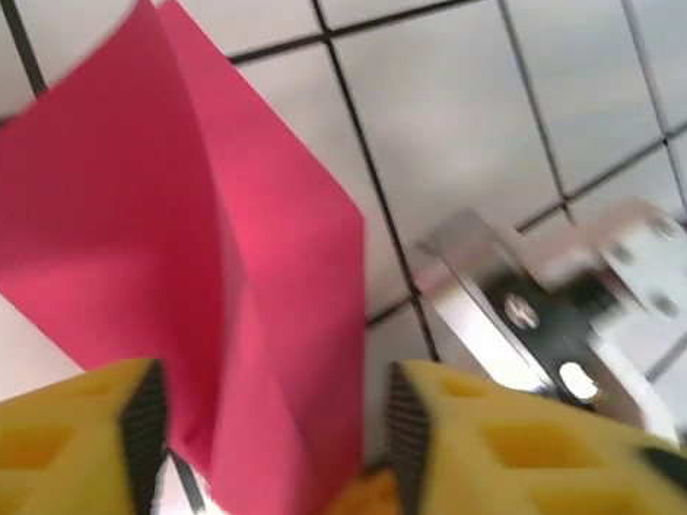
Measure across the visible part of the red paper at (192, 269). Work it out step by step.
Real size ≈ 15.2 cm
Endpoints: (38, 100), (360, 452)
Apparent size = √((360 − 38)² + (452 − 100)²) = 477 px
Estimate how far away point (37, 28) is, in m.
0.158
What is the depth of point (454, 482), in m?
0.063
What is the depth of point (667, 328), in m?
0.293
